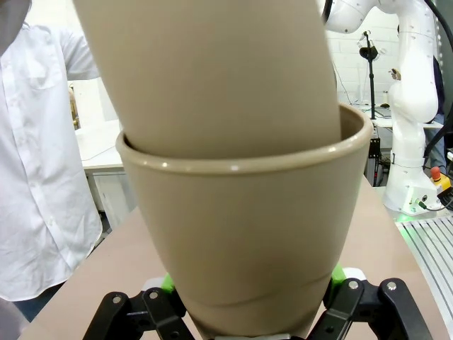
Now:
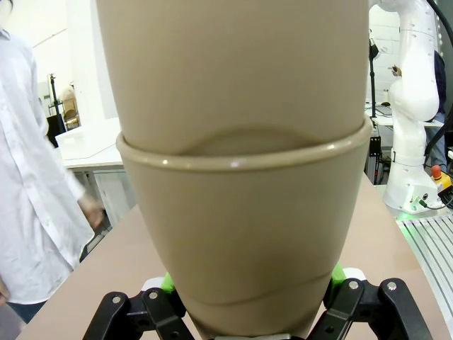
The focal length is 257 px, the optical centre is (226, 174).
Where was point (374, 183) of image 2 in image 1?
[374, 184]
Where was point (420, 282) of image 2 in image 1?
[419, 283]
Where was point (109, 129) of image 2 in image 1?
[109, 131]
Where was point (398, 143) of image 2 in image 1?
[397, 145]
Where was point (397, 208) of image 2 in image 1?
[396, 210]
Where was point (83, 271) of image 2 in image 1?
[82, 273]
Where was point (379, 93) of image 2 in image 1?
[378, 94]
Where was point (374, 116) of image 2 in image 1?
[373, 118]
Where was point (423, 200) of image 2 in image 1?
[423, 201]
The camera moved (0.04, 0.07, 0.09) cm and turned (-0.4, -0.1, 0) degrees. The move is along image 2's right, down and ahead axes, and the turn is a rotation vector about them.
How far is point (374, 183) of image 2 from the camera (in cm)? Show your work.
Match in image 1: (374, 184)
Lens distortion: too large to triangulate
Depth ~ 193.6 cm
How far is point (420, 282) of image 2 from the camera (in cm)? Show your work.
Match in image 1: (419, 283)
Lens distortion: too large to triangulate
Depth ~ 27.8 cm
